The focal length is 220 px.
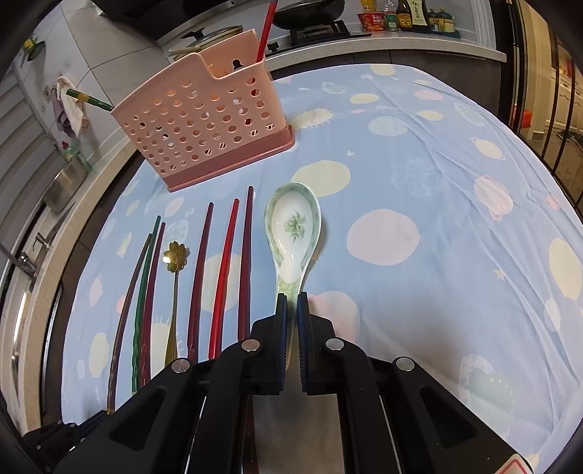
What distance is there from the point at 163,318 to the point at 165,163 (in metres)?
0.19

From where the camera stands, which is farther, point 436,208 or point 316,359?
point 436,208

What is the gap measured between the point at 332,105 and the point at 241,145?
154mm

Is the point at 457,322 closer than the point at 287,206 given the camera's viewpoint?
Yes

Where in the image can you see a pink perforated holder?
(204,123)

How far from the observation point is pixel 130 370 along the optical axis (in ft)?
0.44

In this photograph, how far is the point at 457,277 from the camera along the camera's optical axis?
0.11 meters

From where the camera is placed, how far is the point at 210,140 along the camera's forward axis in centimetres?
21.8

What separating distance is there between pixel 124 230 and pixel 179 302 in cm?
20.0

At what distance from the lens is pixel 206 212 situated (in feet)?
0.70

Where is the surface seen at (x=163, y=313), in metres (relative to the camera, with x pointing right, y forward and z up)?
(-0.107, 0.160, -0.056)

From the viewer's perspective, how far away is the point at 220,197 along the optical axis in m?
0.22

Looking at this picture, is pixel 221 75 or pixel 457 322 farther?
pixel 221 75

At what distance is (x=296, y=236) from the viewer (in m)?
0.15

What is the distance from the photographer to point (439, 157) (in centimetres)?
16.5

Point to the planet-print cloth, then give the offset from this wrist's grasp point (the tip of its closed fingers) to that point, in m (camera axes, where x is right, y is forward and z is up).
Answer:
(418, 175), offset (0.103, 0.031, 0.094)

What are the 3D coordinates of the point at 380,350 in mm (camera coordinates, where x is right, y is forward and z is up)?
(46, 103, -55)

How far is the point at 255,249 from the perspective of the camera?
0.17 metres

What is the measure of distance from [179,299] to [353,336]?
134 mm
